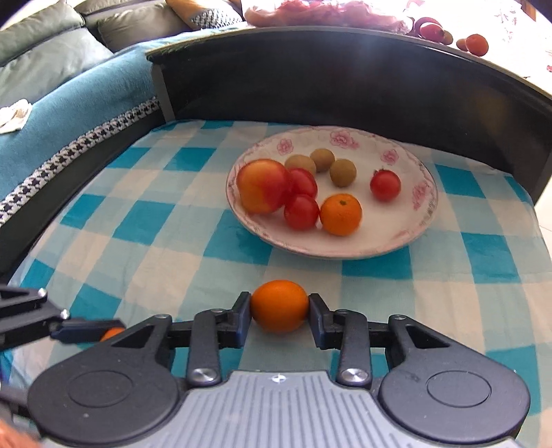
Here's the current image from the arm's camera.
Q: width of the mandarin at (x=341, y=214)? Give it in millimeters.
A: 32 mm.
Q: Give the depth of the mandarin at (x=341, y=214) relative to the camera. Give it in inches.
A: 7.1 in.
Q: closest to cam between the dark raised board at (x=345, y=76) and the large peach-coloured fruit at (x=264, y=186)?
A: The large peach-coloured fruit.
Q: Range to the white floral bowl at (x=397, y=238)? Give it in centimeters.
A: 16.5 cm.
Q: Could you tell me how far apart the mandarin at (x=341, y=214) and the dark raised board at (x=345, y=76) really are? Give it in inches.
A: 7.7 in.
